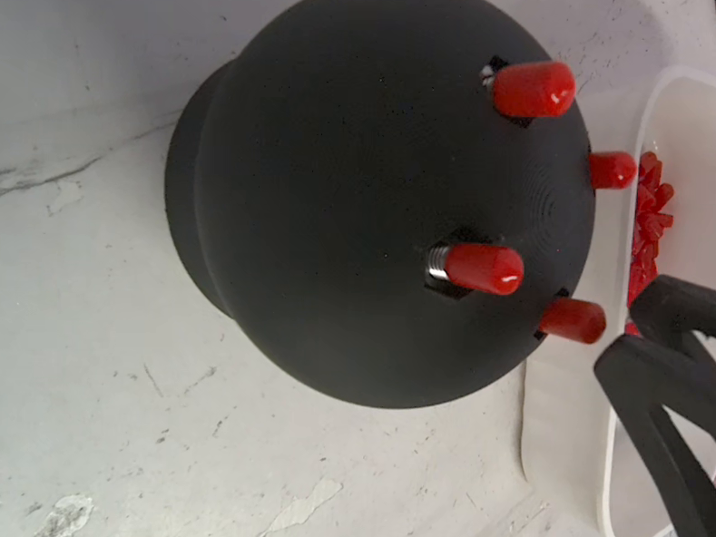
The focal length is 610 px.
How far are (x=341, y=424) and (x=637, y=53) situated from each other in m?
0.292

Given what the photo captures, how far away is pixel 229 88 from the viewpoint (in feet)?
0.511

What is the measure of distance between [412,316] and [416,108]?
0.044 meters

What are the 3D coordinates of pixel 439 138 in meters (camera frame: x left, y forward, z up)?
(-0.019, 0.138, 0.027)

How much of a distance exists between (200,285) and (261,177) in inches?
3.31

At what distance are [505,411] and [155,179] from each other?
0.712 feet

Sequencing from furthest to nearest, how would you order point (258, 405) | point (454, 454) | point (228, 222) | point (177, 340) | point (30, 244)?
point (454, 454) → point (258, 405) → point (177, 340) → point (30, 244) → point (228, 222)

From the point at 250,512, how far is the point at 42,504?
72 millimetres

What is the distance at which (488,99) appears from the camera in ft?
0.462

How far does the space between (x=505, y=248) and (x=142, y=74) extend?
13.5cm

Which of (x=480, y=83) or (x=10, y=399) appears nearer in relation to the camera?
(x=480, y=83)

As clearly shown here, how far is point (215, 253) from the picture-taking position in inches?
6.24

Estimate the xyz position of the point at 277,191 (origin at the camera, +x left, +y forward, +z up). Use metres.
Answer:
(0.017, 0.145, 0.016)

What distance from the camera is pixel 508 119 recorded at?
0.142m

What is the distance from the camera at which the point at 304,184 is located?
0.465ft

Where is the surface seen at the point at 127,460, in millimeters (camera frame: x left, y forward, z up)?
(75, 215, -60)

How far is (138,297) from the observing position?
0.212 m

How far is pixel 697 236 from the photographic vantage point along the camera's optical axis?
0.389 meters

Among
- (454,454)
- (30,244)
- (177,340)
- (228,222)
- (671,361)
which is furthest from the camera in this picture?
(454,454)

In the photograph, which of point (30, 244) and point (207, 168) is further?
point (30, 244)

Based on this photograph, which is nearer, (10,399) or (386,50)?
(386,50)

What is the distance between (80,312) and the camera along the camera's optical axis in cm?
20.2

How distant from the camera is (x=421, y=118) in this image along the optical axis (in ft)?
0.452
